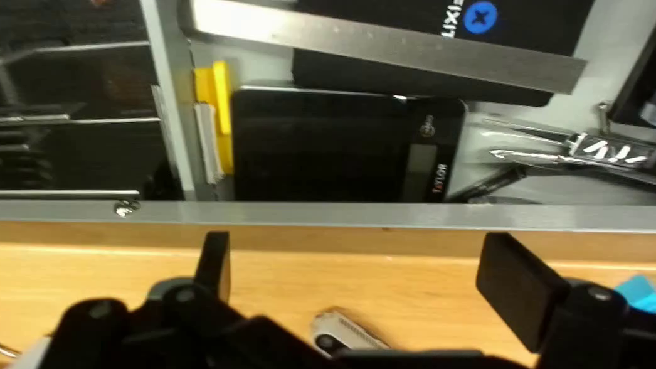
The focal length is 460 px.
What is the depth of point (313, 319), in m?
0.361
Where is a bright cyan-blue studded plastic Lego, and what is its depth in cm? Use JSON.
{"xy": [640, 292], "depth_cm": 29.6}
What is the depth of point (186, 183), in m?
0.427
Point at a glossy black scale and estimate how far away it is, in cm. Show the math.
Pixel: (322, 144)
Edge pixels: (233, 144), (456, 147)
Size in pixels = √((456 - 233)² + (147 - 144)²) = 223 px
True size ≈ 19.4 cm
Depth = focal length · true size / size in pixels = 460 · 19.4 / 223 = 40.0 cm
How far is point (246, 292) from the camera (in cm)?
36.2
